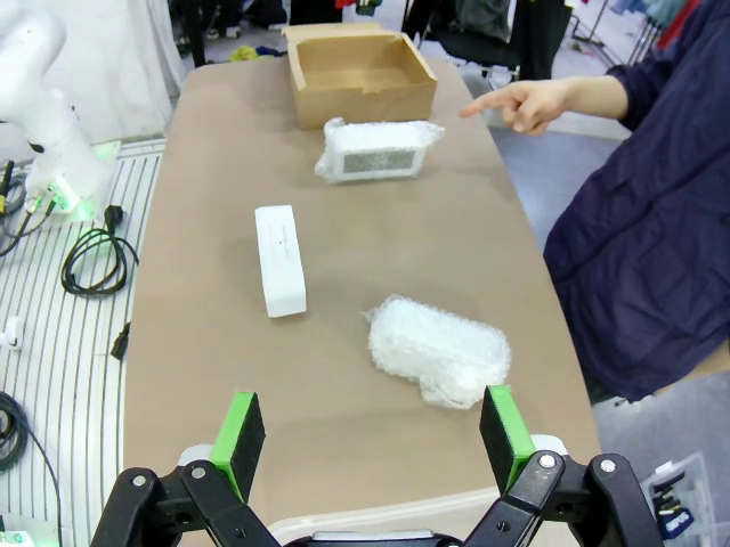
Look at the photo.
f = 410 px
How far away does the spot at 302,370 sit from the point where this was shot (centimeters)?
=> ~48.4 centimeters.
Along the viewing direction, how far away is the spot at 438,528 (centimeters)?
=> ~40.2 centimeters.
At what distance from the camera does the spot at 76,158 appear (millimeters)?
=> ~669 millimeters.
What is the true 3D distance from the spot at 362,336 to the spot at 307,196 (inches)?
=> ~9.4 inches.
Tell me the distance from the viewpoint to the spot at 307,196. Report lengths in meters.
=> ~0.617 meters.
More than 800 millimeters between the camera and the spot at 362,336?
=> No.
